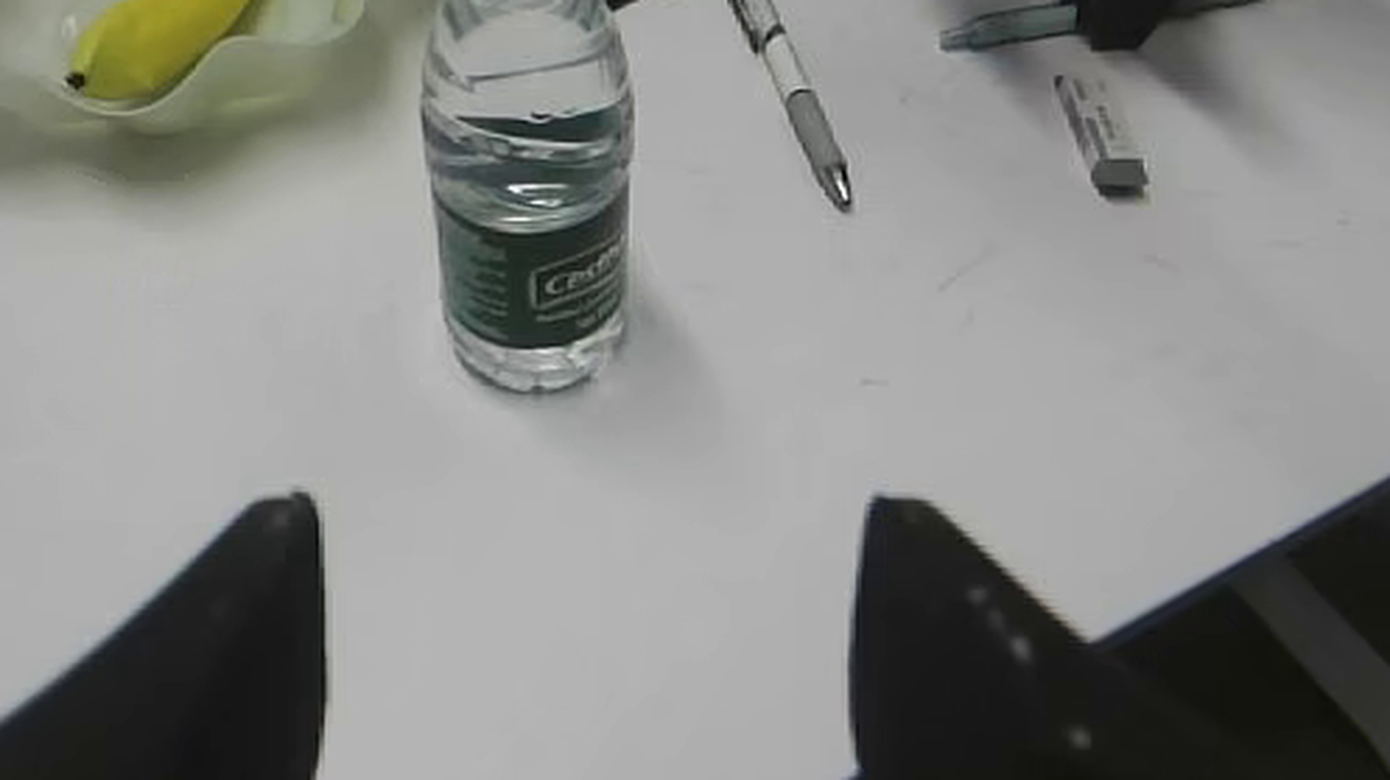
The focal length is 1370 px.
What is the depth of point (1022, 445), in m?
0.417
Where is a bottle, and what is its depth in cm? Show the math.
Location: (527, 68)
Endpoints: (423, 118), (630, 118)
Size in the image = 630 - 423 = 207 px
True size ~ 5.5 cm
Distance = focal length * true size / size in the image = 1370 * 5.5 / 207 = 36.4 cm
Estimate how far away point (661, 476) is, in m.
0.410
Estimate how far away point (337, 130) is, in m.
0.517
